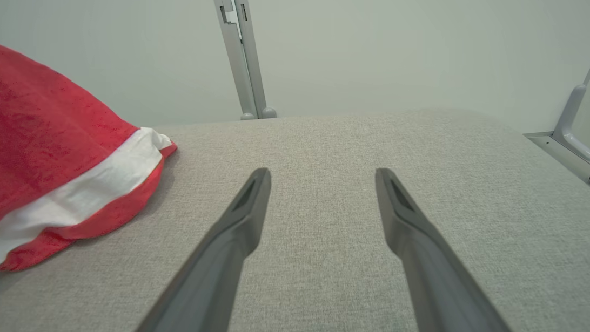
Q1. Depth check: is pixel x=177, y=64 in front of pixel x=516, y=195 from the camera's point of view?
A1. No.

Q2. pixel x=184, y=122 further than 1100mm from cam
A2. No.

Q3. Pixel x=435, y=75 vs pixel x=215, y=128, which is nearer the lens?
A3. Pixel x=215, y=128 is nearer the lens.

Q4. Distance from pixel x=184, y=122 to pixel x=177, y=64?
A4. About 153mm, straight-line.

Q5. In terms of distance to the camera, which is greater: pixel x=478, y=250 or pixel x=324, y=150?
A5. It would be pixel x=324, y=150.

Q6. What distance is there between pixel x=435, y=75 and pixel x=324, y=150?
A6. I get 531mm.

